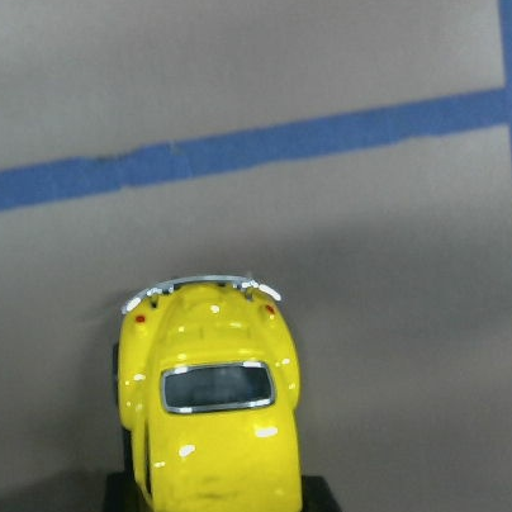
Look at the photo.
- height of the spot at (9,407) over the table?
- 0.0 cm
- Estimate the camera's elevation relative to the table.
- 16.0 cm
